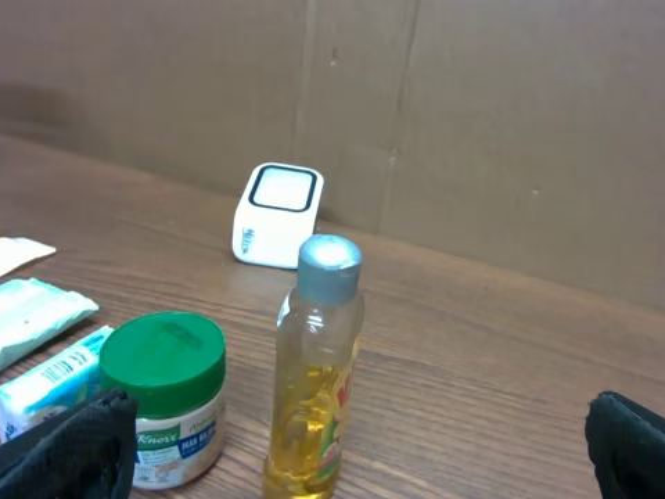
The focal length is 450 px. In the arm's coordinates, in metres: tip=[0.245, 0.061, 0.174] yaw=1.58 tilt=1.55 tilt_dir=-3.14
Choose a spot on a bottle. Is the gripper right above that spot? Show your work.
Bottle: at (319, 368)
Going straight down, the gripper lands: below the picture
Gap right in the picture ≈ -0.014 m
Gap up in the picture ≈ 0.106 m
Picture right, in the arm's axes = (cos(yaw), sin(yaw)) = (cos(1.58), sin(1.58)) = (-0.009, 1.000)
Picture up, in the arm's axes = (-sin(yaw), cos(yaw)) = (-1.000, -0.009)
Move = gap right × picture right + gap up × picture up = -0.014 × (-0.009, 1.000) + 0.106 × (-1.000, -0.009) = (-0.106, -0.015) m
New position = tip + move = (0.245, 0.061) + (-0.106, -0.015) = (0.139, 0.046) m
Length of the move = √((-0.106)² + (-0.015)²) = 0.107 m
Lined up (within 0.02 m)? 0.107 ≥ 0.02, so no
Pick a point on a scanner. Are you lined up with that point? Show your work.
Scanner: at (279, 212)
Going straight down, the gripper lands: below the picture
Gap right in the picture ≈ -0.088 m
Gap up in the picture ≈ 0.405 m
Picture right, in the arm's axes = (cos(yaw), sin(yaw)) = (cos(1.58), sin(1.58)) = (-0.009, 1.000)
Picture up, in the arm's axes = (-sin(yaw), cos(yaw)) = (-1.000, -0.009)
Move = gap right × picture right + gap up × picture up = -0.088 × (-0.009, 1.000) + 0.405 × (-1.000, -0.009) = (-0.404, -0.092) m
New position = tip + move = (0.245, 0.061) + (-0.404, -0.092) = (-0.159, -0.031) m
Length of the move = √((-0.404)² + (-0.092)²) = 0.414 m
Lined up (within 0.02 m)? 0.414 ≥ 0.02, so no
